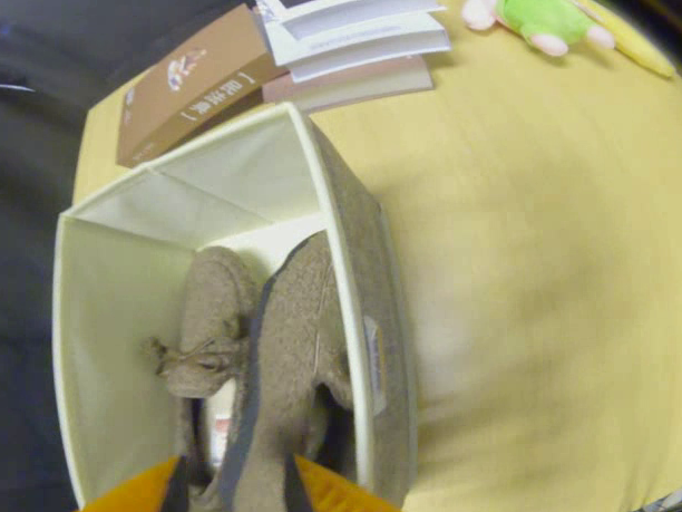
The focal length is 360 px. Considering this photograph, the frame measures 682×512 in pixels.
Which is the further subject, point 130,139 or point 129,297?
point 130,139

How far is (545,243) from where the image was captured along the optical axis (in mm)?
269

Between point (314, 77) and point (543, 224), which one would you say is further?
point (314, 77)

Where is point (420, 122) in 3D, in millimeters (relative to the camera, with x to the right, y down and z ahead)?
(84, -151, 331)

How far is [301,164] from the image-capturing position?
0.224 meters

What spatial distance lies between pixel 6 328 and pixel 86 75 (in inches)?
25.08

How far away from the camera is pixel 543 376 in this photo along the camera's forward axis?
240 millimetres

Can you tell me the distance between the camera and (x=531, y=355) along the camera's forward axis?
9.80 inches

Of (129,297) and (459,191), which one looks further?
(459,191)

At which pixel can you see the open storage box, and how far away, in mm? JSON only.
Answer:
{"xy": [106, 332], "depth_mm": 221}

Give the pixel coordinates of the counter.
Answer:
(563, 277)

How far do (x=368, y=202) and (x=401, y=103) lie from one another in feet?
0.559

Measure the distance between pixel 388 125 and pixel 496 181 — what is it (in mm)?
119

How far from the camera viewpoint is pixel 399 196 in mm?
320

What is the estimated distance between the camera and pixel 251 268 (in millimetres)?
322

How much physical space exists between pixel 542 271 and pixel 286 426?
0.235 m

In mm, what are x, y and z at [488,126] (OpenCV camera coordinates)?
(146, -145, 308)

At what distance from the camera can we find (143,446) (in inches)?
8.25

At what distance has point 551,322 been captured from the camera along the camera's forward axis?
251 mm
